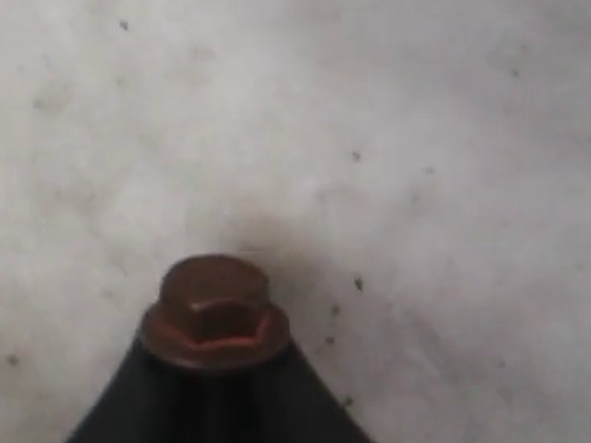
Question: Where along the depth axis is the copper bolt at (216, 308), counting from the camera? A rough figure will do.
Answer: 10 cm

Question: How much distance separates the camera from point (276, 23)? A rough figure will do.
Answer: 13 cm

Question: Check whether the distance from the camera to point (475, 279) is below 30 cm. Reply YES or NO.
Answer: YES

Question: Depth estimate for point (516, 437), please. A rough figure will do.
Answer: 16 cm

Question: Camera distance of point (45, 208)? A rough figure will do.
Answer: 14 cm

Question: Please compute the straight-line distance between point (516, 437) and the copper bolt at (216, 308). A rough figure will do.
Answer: 8 cm

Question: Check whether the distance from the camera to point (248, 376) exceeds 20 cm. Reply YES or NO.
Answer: NO

